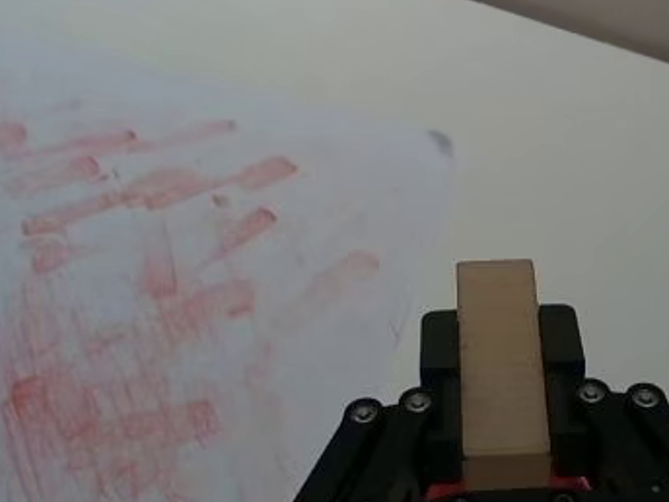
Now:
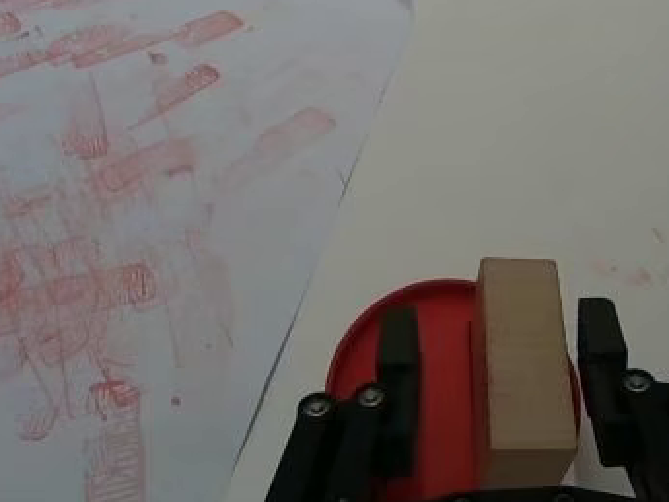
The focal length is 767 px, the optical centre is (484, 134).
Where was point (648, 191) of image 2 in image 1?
[666, 333]
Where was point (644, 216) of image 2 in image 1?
[663, 358]
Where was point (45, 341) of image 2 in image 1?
[120, 475]
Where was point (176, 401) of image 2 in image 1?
out of view
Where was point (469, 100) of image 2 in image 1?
[502, 243]
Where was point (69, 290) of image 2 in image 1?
[141, 426]
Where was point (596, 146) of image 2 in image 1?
[618, 289]
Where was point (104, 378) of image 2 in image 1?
out of view
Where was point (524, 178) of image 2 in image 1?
hidden
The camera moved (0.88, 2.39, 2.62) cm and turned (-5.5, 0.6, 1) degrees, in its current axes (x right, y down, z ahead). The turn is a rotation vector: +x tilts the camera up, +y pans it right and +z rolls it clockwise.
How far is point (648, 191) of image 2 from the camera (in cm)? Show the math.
In image 1: (666, 333)
Lens distortion: small
With the camera's turn undone = (666, 333) rotated by (5.5, -0.6, -1) degrees = (657, 253)
Shift in y = 253 - 191 = 62 px
Pixels from centre = 253 - 134 = 119 px
Depth = (focal length * move down - pixels from centre * move ahead) / shift = (767 * 2.39 - 119 * 2.62) / 62 = (1833.13 - 311.78) / 62 = 1521.35 / 62 = 24.5 cm
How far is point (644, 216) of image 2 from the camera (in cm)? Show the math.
In image 1: (663, 358)
Lens distortion: small
With the camera's turn undone = (663, 358) rotated by (5.5, -0.6, -1) degrees = (654, 277)
Shift in y = 277 - 216 = 61 px
Pixels from centre = 277 - 134 = 143 px
Depth = (focal length * move down - pixels from centre * move ahead) / shift = (767 * 2.39 - 143 * 2.62) / 61 = (1833.13 - 374.66) / 61 = 1458.47 / 61 = 23.9 cm
